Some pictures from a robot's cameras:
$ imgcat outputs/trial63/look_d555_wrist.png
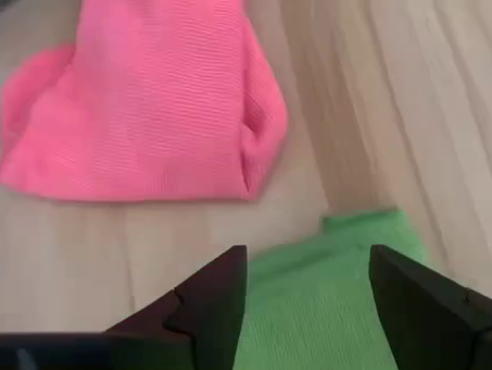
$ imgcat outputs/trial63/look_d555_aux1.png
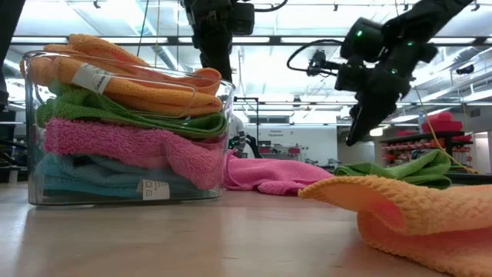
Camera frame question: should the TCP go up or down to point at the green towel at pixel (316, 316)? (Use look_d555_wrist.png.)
Down.
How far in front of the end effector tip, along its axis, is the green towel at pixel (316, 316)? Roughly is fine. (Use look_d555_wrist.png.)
5cm.
